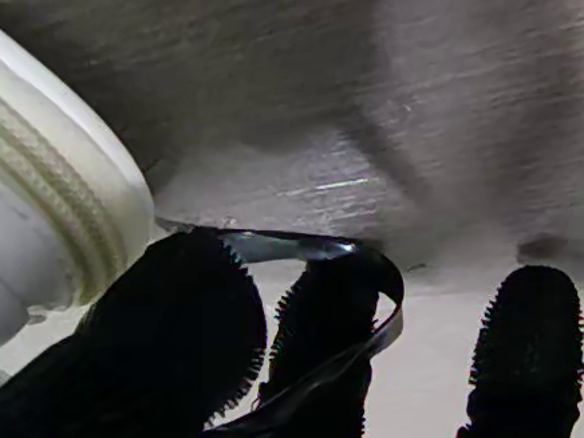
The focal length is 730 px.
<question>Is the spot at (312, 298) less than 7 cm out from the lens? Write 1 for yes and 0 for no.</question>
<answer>0</answer>
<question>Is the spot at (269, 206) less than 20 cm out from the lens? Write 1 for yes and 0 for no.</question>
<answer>1</answer>
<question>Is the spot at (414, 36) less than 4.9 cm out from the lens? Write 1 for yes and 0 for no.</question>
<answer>0</answer>
